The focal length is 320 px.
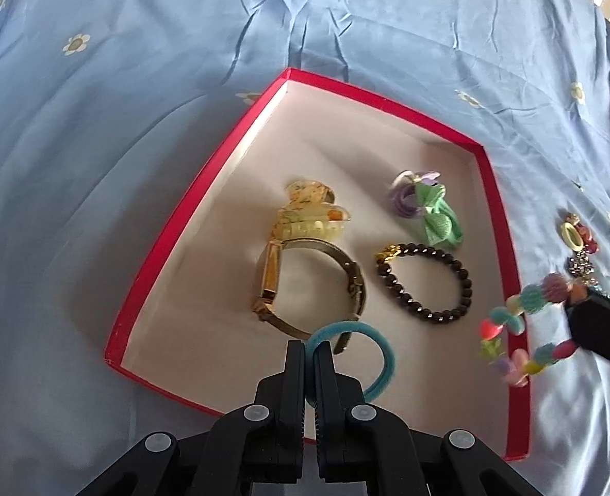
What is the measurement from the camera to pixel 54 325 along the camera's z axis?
11.7 cm

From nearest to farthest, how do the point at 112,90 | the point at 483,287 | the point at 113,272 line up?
the point at 113,272 → the point at 483,287 → the point at 112,90

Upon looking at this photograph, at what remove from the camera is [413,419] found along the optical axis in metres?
0.141

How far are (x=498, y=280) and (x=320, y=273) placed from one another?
0.134m

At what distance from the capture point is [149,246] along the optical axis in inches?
6.15

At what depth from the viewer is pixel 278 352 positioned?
0.488ft

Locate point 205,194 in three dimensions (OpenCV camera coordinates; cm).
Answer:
(-5.8, -3.2, 18.0)

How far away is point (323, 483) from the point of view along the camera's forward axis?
0.116 metres

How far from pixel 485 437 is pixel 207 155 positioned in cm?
25.2

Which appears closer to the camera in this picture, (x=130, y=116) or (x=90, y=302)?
(x=90, y=302)

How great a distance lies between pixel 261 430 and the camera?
68 mm

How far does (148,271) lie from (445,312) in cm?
16.7

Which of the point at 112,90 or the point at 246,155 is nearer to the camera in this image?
the point at 246,155

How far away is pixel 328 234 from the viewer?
17.7 centimetres

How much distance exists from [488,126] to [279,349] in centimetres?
38.7

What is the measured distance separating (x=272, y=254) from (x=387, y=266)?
0.074 meters

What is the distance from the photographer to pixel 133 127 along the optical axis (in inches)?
9.13

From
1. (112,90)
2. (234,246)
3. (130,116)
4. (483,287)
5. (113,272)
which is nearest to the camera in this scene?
(113,272)

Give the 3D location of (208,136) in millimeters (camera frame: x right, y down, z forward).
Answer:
(-71, -83, 217)

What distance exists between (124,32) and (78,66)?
0.090 m

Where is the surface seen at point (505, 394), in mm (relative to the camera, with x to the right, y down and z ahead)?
(123, 87, 151)

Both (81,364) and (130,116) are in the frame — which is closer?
(81,364)

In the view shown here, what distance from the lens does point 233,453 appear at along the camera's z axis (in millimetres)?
59
